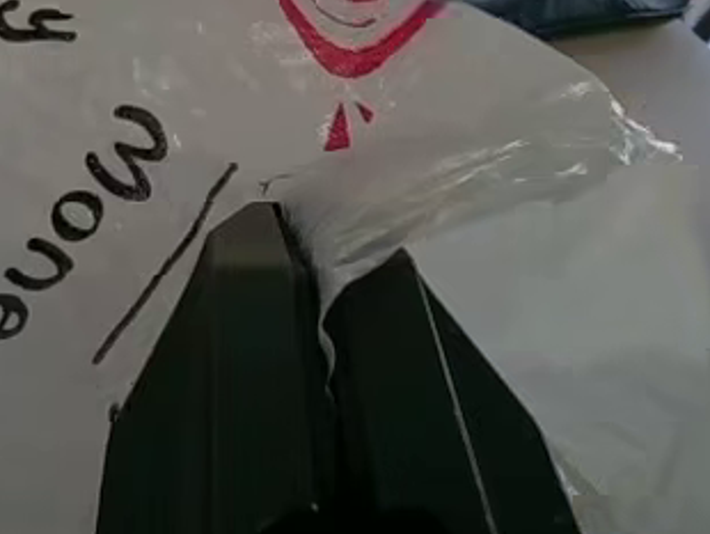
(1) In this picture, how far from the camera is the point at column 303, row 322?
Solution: about 3.1 in
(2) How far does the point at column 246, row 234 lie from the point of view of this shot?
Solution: about 3.5 in
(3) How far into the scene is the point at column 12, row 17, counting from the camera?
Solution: about 4.0 in
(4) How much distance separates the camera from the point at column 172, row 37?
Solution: about 4.1 in
